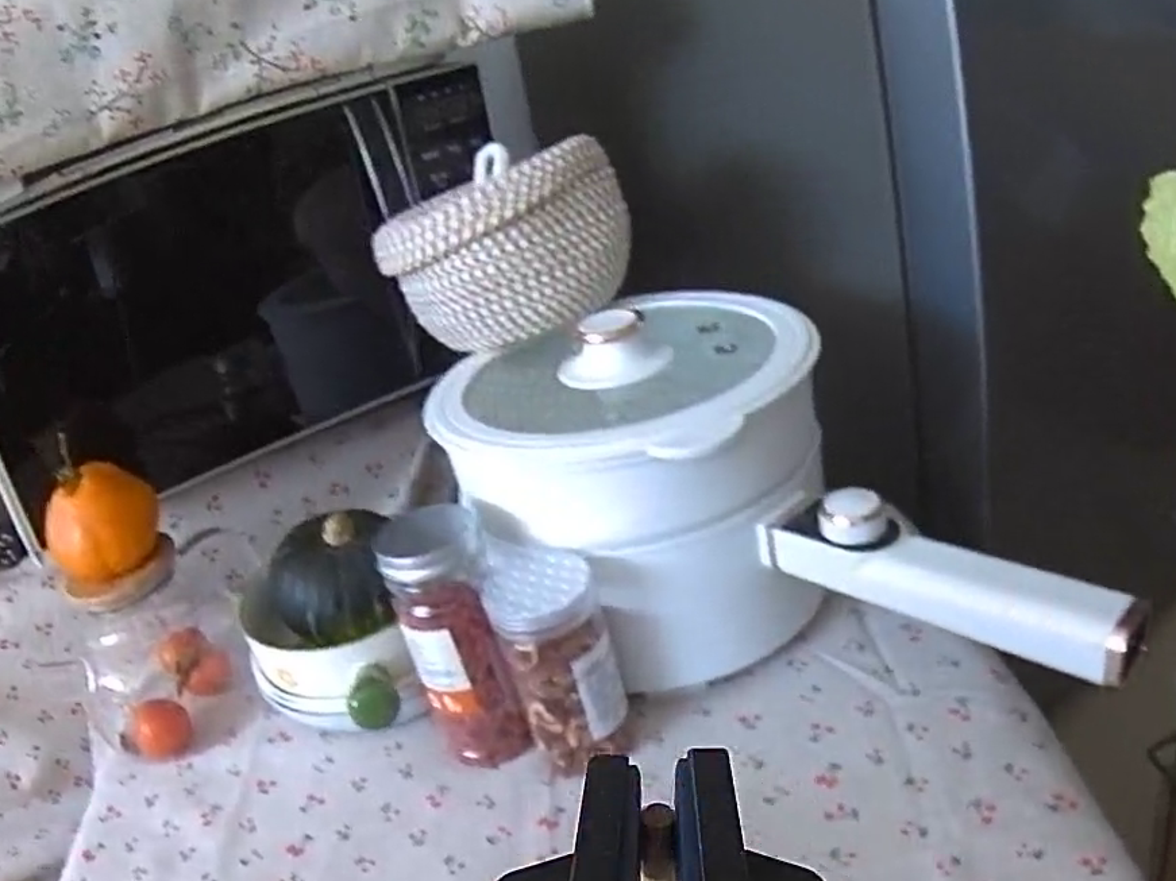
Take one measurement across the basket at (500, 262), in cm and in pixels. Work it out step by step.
Physical span ≈ 16.6 cm
Edge pixels: (418, 319), (615, 173)
Span in pixels = √((615 − 418)² + (319 − 173)²) = 245 px
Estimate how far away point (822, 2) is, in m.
0.66
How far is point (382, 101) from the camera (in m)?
0.70
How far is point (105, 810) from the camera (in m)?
0.58
